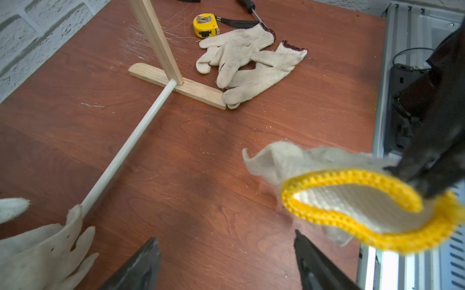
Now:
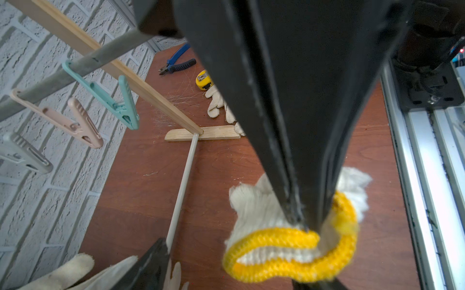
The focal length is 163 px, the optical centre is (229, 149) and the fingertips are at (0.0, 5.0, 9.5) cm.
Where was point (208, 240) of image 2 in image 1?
[147, 212]
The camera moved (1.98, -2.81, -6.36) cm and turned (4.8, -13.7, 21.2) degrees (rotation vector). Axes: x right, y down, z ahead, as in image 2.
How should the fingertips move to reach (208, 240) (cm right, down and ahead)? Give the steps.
In image 1: (147, 212)
Lens distortion: small
Without the rotation = (147, 212) rotated by (-4.8, 13.7, -21.2) degrees = (217, 241)
Disparity in x = 217 - 208 = 9 px, too small to triangulate
Depth by eye ~ 33.1 cm
Right of the camera ~ -4.2 cm
Down from the camera ~ 17.2 cm
Offset = (right, down, depth) - fingertips = (-4.2, 17.2, 33.1) - (0.0, 5.0, 9.5) = (-4.2, 12.2, 23.6) cm
Between the fingers? no
